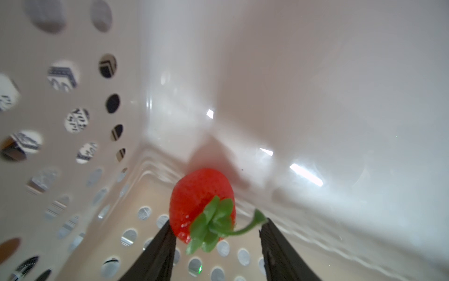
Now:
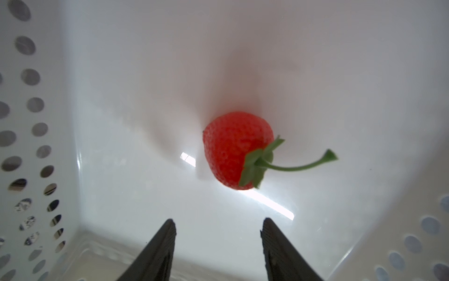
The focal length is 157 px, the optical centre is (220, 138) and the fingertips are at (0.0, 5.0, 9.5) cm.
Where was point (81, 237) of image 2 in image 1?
[142, 152]
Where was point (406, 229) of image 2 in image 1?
out of view
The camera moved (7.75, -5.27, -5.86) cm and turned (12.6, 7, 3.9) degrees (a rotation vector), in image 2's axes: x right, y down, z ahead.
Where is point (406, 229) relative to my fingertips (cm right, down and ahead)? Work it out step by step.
Same point in image 1: out of view, so can't triangulate
Depth ≈ 10.4 cm
Right of the camera ≈ 12.4 cm
Down from the camera ≈ 5.6 cm
Offset = (right, down, depth) - fingertips = (12.4, 5.6, 10.4) - (0.0, 5.0, 9.5) = (12.4, 0.6, 0.9) cm
If I closed now, would that point be between the fingertips? no
